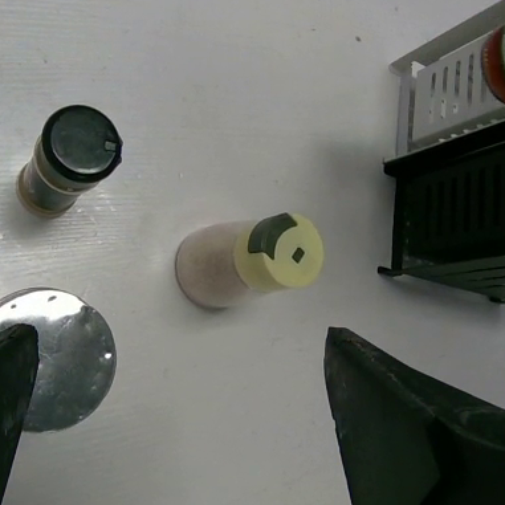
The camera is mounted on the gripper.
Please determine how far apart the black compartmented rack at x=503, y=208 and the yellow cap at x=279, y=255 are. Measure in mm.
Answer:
Close to 204 mm.
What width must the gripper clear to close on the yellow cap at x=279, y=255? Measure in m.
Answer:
That'd be about 0.055 m.
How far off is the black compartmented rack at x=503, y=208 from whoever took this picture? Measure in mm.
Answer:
It's about 392 mm away.
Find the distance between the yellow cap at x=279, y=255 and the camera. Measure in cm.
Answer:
The camera is 31.2 cm from the yellow cap at x=279, y=255.
